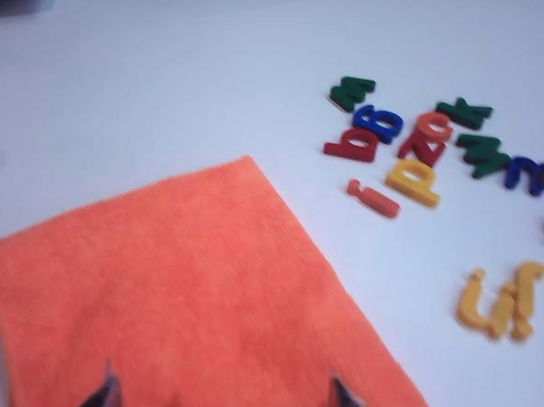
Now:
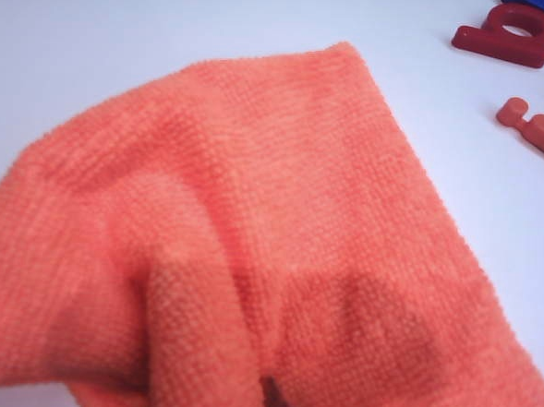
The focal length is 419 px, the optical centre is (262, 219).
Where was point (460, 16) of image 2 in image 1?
[327, 136]
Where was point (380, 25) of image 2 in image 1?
[281, 145]
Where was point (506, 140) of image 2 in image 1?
[352, 203]
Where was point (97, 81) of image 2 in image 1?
[114, 185]
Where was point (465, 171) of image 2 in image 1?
[328, 220]
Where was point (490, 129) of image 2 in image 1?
[343, 197]
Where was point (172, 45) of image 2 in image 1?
[159, 163]
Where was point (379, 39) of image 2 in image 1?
[280, 152]
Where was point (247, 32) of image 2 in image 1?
[203, 153]
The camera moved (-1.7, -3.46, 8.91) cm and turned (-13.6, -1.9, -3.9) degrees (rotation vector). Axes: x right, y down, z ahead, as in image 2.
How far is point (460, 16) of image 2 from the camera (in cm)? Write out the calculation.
In image 1: (327, 136)
Lens distortion: small
Corrected for the turn = (327, 136) rotated by (13.6, 1.9, 3.9) degrees = (357, 30)
Shift in x = 357 - 460 = -103 px
Pixels from centre = 357 - 262 = 95 px
Depth = (focal length * move right - pixels from centre * move ahead) / shift = (419 * (-1.7) - 95 * 8.91) / (-103) = (-712.3 - 846.45) / (-103) = -1558.75 / (-103) = 15.1 cm
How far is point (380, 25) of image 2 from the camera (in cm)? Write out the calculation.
In image 1: (281, 145)
Lens distortion: small
Corrected for the turn = (281, 145) rotated by (13.6, 1.9, 3.9) degrees = (306, 38)
Shift in x = 306 - 380 = -74 px
Pixels from centre = 306 - 262 = 44 px
Depth = (focal length * move right - pixels from centre * move ahead) / shift = (419 * (-1.7) - 44 * 8.91) / (-74) = (-712.3 - 392.04) / (-74) = -1104.34 / (-74) = 14.9 cm
